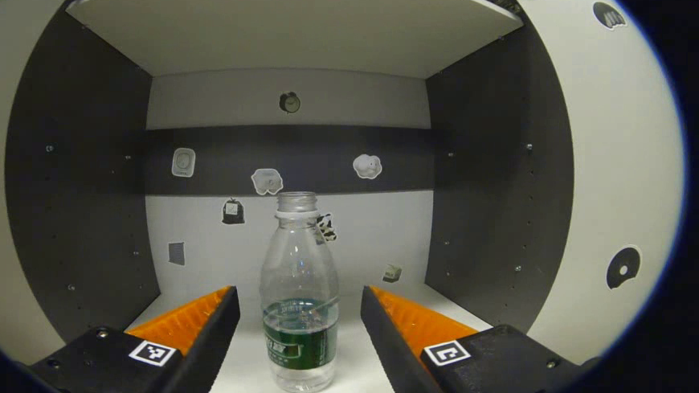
> What is the depth value of pixel (344, 366)? In centimeters, please. Write numbers in words.
twenty-four centimetres
> Guess how far pixel (157, 196) is from the lens. In centimeters, please. Write numbers in words.
thirty-one centimetres
> Tell me how far into the scene pixel (240, 24) sits, measured from the camera. In centimeters, please. Write numbers in words.
twenty-one centimetres
